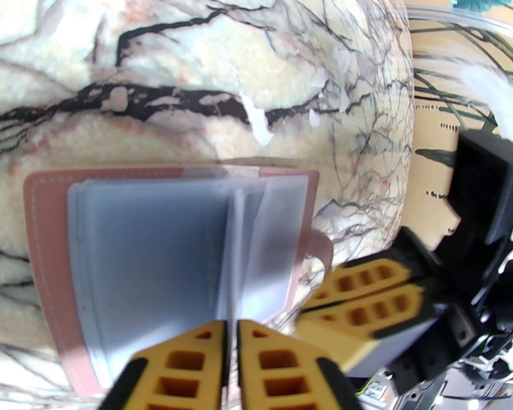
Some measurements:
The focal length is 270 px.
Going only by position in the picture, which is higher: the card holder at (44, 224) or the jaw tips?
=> the card holder at (44, 224)
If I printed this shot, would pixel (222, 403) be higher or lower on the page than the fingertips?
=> lower
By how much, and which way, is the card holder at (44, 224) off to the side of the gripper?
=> left: 5.2 centimeters
